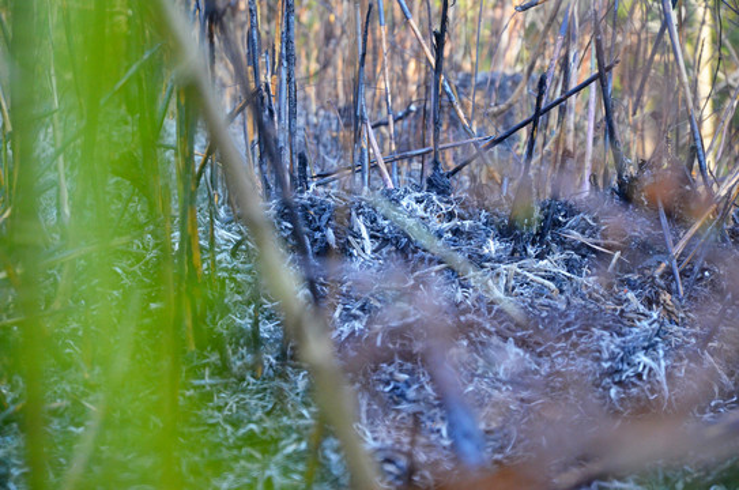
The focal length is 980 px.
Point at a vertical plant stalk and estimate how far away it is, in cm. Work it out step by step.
Pixel: (188, 215)
Opposite edges: (185, 90), (191, 349)
Apparent size = √((191 − 185)² + (349 − 90)²) = 259 px
Real size ≈ 40.0 cm
Depth = focal length × real size / apparent size = 980 × 40.0 / 259 = 151.4 cm
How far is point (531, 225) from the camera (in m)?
1.944
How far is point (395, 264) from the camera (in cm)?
182.7
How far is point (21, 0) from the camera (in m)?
1.256
